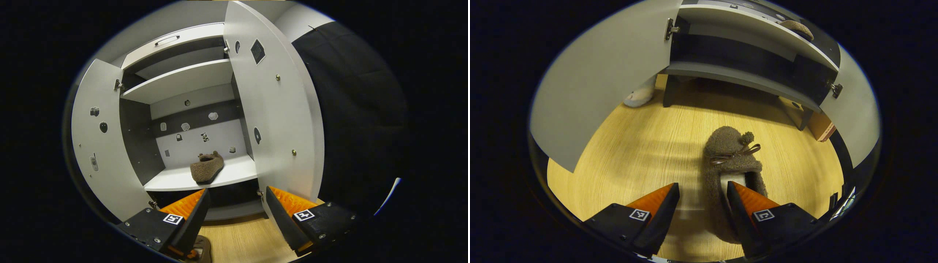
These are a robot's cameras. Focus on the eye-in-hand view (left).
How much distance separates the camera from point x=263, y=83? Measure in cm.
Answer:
17.6cm
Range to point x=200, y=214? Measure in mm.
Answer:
96mm
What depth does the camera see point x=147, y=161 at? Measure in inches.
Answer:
18.7in
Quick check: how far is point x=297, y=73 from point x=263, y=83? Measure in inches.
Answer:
3.5in
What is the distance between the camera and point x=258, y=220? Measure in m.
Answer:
0.448m
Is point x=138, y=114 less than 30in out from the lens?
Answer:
Yes
